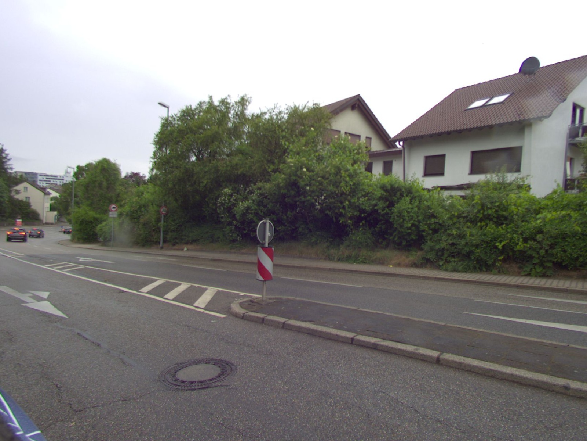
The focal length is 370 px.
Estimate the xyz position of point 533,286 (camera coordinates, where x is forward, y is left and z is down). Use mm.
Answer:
(10084, -6613, 1762)

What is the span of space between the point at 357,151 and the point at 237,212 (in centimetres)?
728

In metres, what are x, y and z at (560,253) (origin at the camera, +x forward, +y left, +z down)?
(11.18, -8.16, 0.96)

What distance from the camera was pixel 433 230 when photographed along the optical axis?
1469 centimetres

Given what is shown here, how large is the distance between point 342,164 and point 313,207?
9.11 ft

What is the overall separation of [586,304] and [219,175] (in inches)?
682

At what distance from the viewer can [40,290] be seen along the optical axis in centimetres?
893

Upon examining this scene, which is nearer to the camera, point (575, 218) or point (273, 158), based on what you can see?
point (575, 218)

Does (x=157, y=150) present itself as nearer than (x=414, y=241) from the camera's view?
No

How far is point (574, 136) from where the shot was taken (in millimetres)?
20727

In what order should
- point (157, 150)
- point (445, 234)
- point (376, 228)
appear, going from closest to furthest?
point (445, 234), point (376, 228), point (157, 150)

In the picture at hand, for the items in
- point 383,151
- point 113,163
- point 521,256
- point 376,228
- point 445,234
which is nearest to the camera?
point 521,256

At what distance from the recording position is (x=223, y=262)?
18.5 m

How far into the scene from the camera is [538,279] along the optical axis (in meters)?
10.8

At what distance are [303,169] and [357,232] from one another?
3.76m

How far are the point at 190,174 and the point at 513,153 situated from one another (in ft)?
62.0

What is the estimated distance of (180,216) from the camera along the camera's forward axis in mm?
26584

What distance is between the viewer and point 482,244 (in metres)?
12.4

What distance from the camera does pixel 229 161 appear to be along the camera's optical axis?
76.2ft

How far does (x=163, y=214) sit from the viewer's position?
26674mm

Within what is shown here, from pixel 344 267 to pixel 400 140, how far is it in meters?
14.0

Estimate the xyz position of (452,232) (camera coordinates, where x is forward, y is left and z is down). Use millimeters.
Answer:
(13348, -5808, 436)

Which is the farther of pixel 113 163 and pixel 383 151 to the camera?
pixel 113 163
